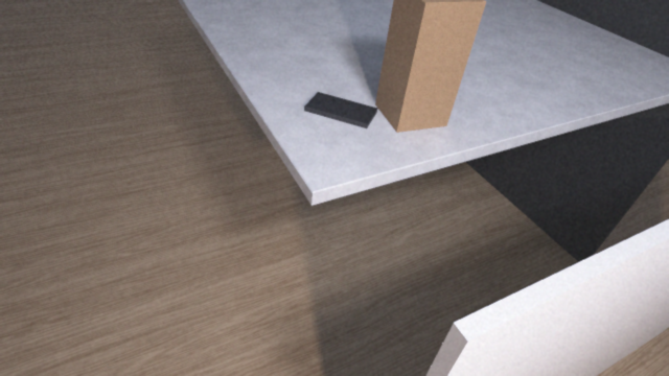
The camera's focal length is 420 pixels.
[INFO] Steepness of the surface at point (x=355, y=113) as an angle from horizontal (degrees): 0°
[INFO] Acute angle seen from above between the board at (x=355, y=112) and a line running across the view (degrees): 21°
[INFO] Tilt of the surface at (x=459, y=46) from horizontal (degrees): 90°
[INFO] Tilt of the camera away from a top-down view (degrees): 49°
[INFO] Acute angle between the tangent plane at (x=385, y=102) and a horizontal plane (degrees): 90°
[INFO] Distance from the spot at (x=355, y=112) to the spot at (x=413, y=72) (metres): 0.15 meters
